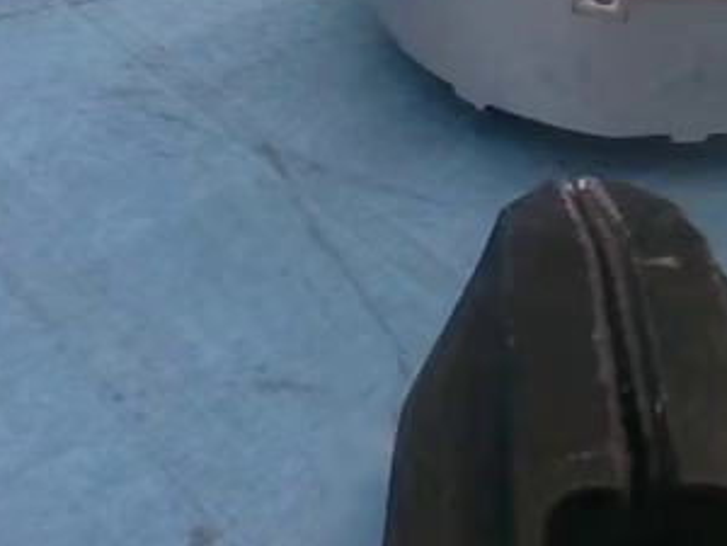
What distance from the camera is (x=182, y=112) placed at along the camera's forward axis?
6.25 inches

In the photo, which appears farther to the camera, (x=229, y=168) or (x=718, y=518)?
(x=229, y=168)

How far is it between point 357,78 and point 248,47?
22mm

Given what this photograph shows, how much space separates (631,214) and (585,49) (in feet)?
0.19

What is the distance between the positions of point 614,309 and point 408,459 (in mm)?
19

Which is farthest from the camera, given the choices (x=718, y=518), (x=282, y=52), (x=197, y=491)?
(x=282, y=52)

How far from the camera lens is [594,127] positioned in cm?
14.3

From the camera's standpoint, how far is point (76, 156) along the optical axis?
151 millimetres

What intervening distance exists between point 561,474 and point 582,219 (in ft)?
0.11

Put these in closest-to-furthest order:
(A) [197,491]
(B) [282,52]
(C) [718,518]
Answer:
(C) [718,518] → (A) [197,491] → (B) [282,52]

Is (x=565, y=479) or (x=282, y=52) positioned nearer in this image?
(x=565, y=479)

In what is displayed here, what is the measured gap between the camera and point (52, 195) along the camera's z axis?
144 millimetres

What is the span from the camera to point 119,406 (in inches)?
4.64

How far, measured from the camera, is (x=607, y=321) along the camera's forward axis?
2.77 inches

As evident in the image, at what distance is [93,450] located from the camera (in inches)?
4.47

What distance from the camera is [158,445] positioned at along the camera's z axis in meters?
0.11

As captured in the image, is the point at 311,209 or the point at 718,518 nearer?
the point at 718,518

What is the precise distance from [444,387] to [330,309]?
0.06 metres

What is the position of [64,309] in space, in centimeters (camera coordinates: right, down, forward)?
(-3.8, 0.4, 12.9)

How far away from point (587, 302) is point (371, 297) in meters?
0.06

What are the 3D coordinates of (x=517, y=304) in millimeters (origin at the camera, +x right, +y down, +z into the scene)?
(12, 2, 72)

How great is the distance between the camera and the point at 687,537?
2.35 inches

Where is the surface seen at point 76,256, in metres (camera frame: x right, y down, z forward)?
(-0.038, -0.003, 0.135)
